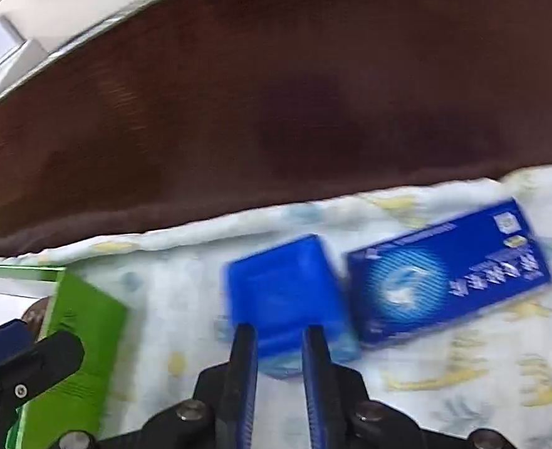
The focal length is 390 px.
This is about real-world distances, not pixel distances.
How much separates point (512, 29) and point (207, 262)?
0.261 m

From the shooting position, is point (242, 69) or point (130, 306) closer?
point (242, 69)

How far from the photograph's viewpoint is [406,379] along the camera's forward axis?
0.195 meters

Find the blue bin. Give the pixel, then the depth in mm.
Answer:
(284, 294), 192 mm

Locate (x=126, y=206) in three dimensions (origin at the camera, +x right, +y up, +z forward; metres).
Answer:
(-0.134, 0.017, 0.327)

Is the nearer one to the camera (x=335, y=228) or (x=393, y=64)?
(x=393, y=64)

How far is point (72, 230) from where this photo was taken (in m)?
0.356

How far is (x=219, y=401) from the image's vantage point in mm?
81

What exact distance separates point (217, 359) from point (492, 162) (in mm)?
243

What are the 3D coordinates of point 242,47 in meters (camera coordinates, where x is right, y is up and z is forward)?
(-0.019, 0.100, 0.200)

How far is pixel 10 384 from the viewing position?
133 mm

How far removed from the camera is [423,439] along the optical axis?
0.203 feet

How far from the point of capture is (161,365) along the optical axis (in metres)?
0.256

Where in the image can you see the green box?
[78,330]

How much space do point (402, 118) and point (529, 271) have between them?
12.4 cm

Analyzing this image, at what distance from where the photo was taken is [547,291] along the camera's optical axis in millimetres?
186

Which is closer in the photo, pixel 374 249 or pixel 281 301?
pixel 281 301

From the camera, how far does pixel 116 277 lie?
30.9cm

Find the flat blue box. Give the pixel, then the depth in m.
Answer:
(448, 281), 0.199 m

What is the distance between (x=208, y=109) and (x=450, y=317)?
0.632 ft
